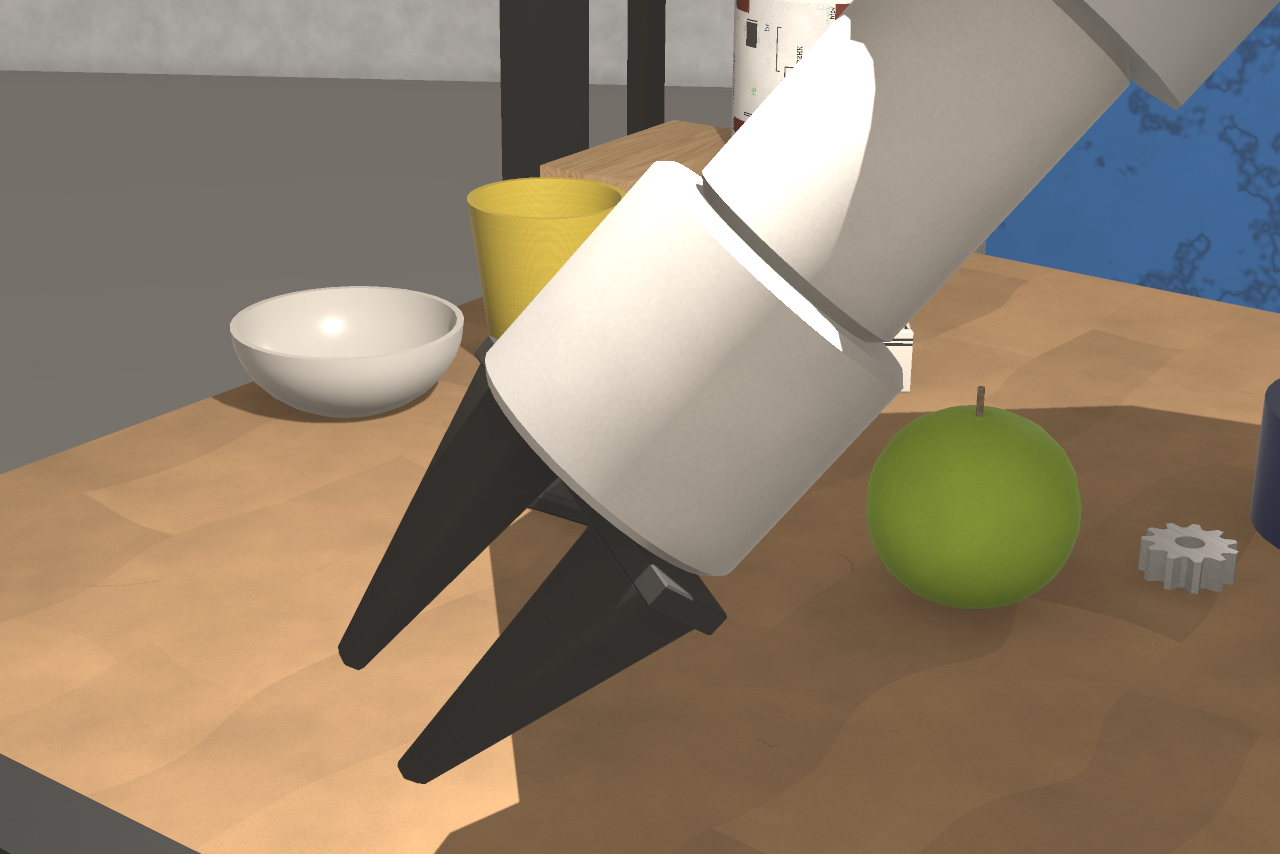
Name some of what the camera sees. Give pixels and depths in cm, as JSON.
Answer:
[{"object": "gear", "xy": [1188, 558], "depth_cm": 71.8}]

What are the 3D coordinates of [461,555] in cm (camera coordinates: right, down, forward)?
(-4.0, 2.9, 46.0)

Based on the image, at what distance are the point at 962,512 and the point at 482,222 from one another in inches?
11.81

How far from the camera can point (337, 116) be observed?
4.11m

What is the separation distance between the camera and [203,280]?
3.09 meters

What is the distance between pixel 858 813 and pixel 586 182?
41.8 cm

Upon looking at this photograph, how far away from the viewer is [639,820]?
0.58m

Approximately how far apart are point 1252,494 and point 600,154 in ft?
1.25

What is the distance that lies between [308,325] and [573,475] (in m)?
0.53

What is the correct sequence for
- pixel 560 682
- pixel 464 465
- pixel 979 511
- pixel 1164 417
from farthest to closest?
pixel 1164 417
pixel 979 511
pixel 464 465
pixel 560 682

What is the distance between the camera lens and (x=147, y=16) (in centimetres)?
443.4

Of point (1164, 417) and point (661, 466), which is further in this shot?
point (1164, 417)

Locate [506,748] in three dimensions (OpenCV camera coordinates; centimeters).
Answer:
(-4.0, 9.7, 61.7)

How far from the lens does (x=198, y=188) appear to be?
3586 mm

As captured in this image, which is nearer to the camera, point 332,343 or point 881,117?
point 881,117

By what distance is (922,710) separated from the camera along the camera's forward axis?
64.0 centimetres

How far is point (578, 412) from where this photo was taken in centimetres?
40.5

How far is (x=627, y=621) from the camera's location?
411 millimetres
